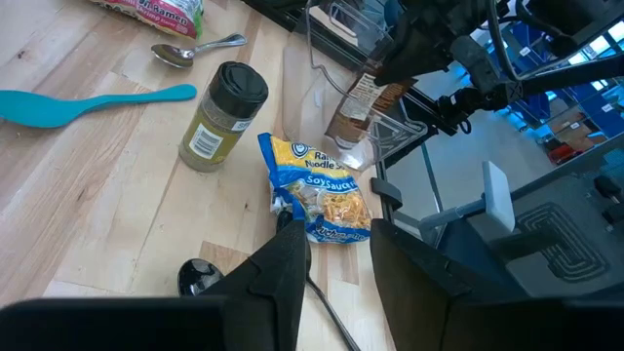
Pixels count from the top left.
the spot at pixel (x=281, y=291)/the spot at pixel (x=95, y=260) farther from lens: The spot at pixel (x=95, y=260)
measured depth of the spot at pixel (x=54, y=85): 272 mm
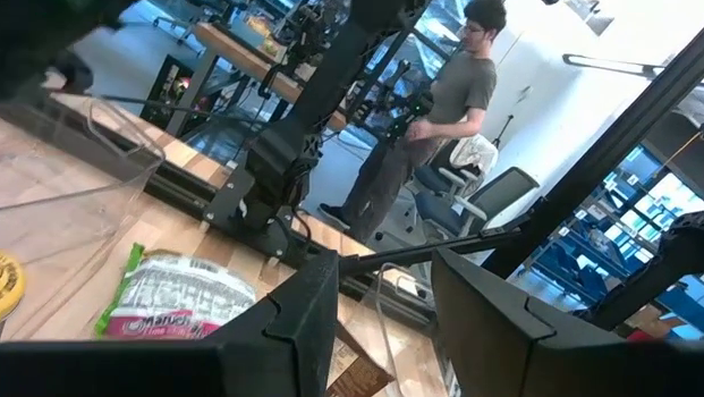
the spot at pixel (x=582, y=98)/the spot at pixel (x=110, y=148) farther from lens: The spot at pixel (x=582, y=98)
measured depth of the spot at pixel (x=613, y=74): 3547 mm
